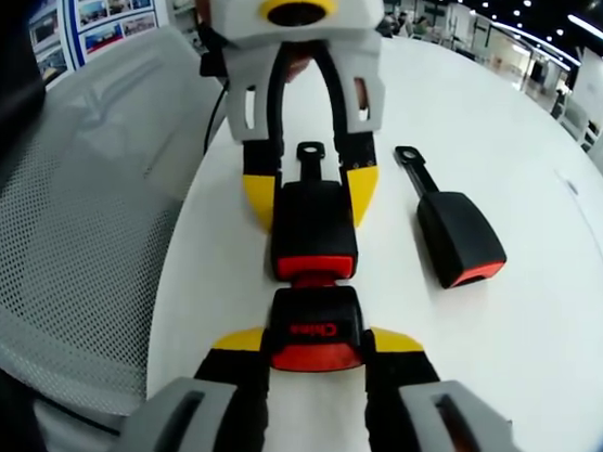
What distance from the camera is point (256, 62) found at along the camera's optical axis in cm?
10.5

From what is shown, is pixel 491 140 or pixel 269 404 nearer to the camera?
pixel 269 404

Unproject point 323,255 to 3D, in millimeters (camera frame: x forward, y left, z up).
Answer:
(125, -12, -16)

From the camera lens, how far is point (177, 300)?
0.144m

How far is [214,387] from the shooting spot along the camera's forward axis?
55 millimetres

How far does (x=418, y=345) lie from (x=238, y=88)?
0.163 m

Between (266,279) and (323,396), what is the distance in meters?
0.086

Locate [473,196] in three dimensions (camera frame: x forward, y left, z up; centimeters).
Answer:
(18.3, -17.3, 3.1)

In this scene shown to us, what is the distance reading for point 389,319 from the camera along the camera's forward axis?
0.128m

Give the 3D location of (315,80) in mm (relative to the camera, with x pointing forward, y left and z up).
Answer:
(378, -24, 281)

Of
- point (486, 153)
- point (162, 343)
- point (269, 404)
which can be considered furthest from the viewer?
point (486, 153)

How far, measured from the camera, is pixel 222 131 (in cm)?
27.6

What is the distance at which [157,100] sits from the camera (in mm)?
203

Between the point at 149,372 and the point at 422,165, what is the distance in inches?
11.74

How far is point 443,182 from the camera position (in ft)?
0.642

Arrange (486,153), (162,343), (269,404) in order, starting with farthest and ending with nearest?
(486,153) > (162,343) > (269,404)

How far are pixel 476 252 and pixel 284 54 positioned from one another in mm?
171

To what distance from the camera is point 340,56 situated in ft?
0.338

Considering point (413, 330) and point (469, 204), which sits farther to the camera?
point (469, 204)

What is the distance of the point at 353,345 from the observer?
10.1 centimetres

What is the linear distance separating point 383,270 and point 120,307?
204 millimetres

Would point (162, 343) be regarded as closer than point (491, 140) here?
Yes

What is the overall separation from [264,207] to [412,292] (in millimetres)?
116
